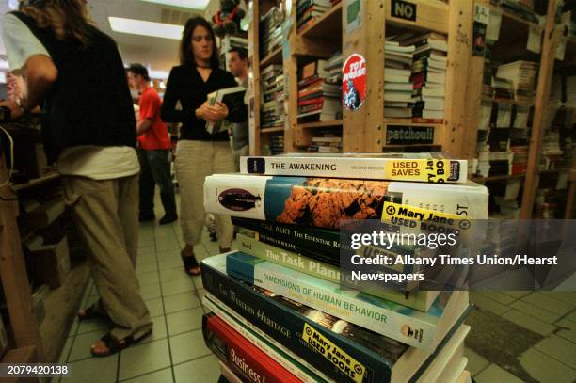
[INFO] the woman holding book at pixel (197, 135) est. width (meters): 0.48
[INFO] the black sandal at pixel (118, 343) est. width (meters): 0.09
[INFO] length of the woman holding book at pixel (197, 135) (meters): 1.50
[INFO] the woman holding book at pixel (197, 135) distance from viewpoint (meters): 1.98
